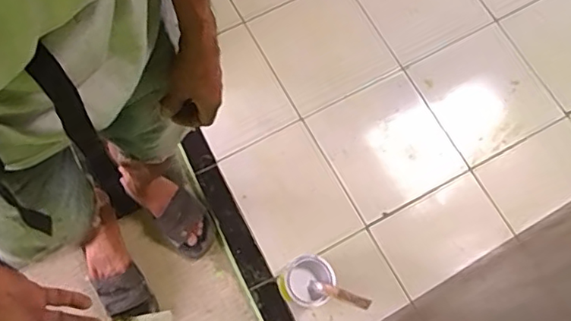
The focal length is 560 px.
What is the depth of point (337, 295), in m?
1.13
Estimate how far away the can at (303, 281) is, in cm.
123.9
